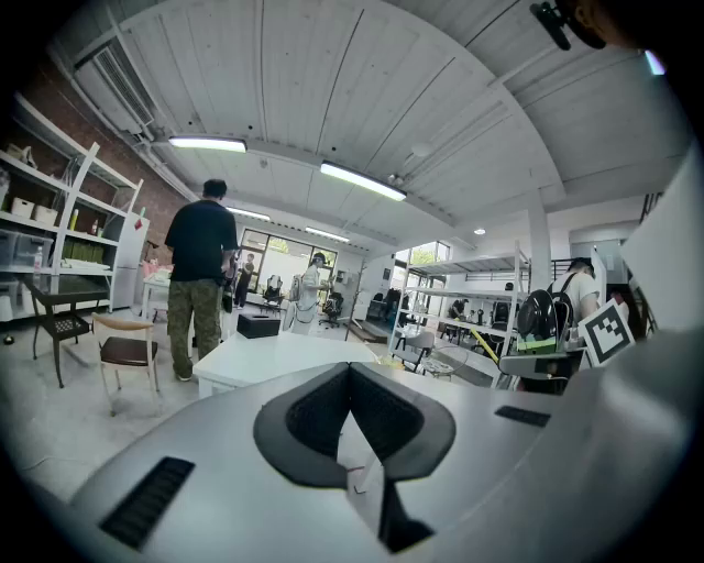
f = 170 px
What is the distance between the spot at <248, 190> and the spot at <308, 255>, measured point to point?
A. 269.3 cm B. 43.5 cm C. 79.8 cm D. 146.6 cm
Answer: A
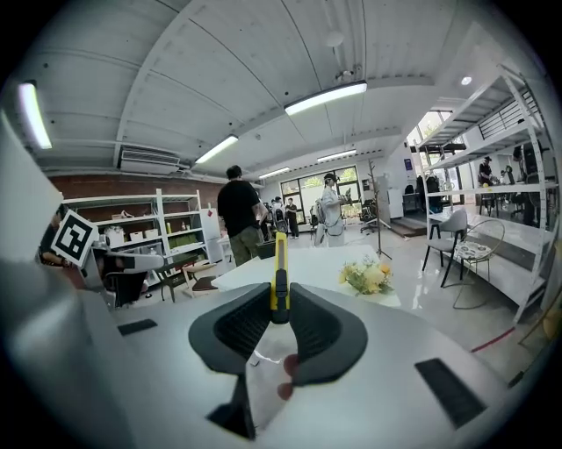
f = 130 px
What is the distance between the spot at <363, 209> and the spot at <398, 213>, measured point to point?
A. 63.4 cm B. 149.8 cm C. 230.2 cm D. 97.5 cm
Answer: B
